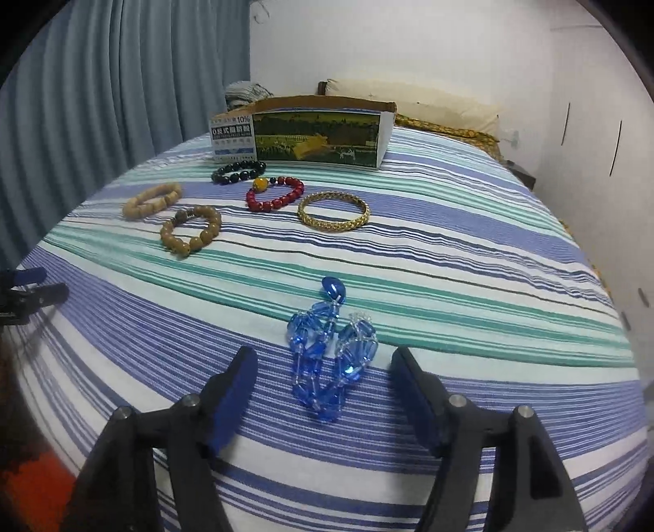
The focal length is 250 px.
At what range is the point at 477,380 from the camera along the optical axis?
4.16 inches

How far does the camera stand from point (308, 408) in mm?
101

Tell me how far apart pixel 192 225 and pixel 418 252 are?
205mm

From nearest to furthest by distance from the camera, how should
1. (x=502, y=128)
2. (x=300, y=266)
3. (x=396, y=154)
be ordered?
(x=300, y=266) < (x=396, y=154) < (x=502, y=128)

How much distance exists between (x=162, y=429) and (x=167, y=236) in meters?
0.182

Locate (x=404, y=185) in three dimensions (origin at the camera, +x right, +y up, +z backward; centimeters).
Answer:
(10.1, 11.7, -27.8)

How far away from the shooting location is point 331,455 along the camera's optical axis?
8.5 cm

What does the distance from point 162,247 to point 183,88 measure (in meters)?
1.850

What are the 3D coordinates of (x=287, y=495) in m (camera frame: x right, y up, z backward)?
(-0.014, -0.084, -0.072)

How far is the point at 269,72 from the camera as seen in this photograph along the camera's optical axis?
74.51 inches

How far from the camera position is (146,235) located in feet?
0.683

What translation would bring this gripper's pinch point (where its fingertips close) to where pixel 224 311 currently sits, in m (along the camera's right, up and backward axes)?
(-0.059, 0.019, -0.012)

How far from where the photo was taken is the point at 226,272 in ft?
0.548

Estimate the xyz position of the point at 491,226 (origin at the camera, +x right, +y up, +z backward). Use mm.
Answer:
(180, 60, -219)

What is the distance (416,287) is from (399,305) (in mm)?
21

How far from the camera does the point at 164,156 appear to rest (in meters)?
0.470

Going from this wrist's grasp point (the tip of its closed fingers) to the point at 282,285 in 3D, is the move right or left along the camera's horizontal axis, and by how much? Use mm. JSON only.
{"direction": "left", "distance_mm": 26}

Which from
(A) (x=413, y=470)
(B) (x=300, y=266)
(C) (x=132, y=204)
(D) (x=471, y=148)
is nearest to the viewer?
(A) (x=413, y=470)

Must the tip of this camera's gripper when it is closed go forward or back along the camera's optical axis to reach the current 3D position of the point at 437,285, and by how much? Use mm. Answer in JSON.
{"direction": "forward", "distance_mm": 28}

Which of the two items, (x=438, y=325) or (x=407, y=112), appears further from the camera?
(x=407, y=112)

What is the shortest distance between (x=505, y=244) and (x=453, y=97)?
2374 mm

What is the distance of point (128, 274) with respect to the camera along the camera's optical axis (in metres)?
0.165

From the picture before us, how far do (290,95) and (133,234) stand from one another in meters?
2.626

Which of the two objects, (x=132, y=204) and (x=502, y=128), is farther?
(x=502, y=128)

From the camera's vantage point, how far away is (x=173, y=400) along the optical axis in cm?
9.8

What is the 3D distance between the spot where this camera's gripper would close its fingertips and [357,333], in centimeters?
2.0
